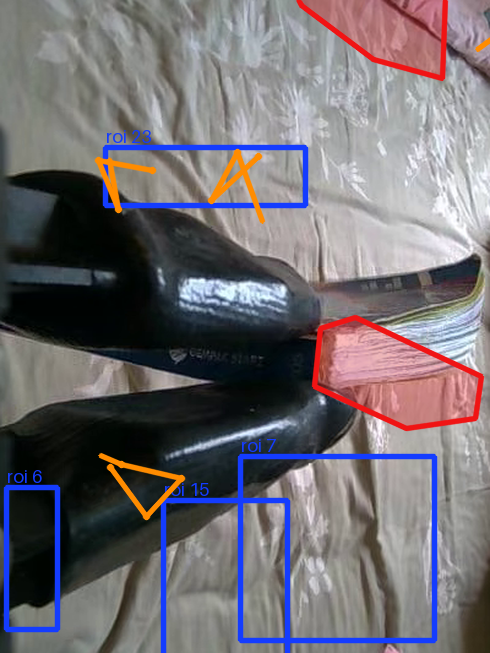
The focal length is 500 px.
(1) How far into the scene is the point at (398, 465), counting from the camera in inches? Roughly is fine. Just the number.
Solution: 26
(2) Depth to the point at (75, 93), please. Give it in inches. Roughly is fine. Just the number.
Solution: 17
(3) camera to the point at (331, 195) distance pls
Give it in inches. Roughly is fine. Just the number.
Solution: 25
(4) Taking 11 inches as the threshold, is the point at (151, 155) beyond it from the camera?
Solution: yes
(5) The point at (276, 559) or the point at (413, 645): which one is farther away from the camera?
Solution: point at (413, 645)
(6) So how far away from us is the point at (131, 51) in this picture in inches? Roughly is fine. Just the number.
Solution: 18
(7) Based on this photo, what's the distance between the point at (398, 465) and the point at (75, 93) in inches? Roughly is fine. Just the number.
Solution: 23
